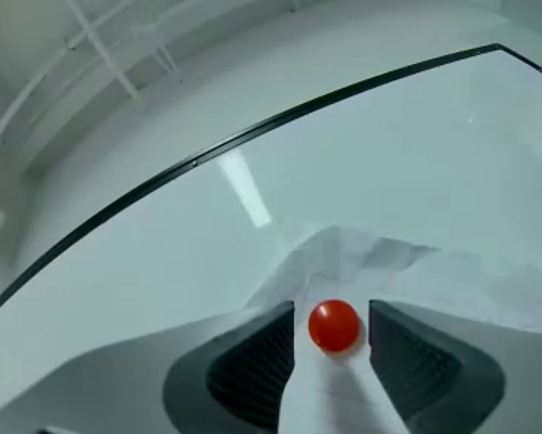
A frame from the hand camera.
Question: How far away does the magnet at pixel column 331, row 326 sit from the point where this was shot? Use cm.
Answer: approximately 11.6 cm

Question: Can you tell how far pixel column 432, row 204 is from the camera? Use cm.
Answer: approximately 13.3 cm

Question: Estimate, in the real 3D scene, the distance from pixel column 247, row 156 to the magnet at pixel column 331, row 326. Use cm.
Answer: approximately 15.1 cm

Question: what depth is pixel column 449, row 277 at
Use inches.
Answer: approximately 4.4 in

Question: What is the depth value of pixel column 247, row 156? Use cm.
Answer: approximately 20.0 cm

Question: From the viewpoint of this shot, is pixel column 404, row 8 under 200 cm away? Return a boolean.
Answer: true

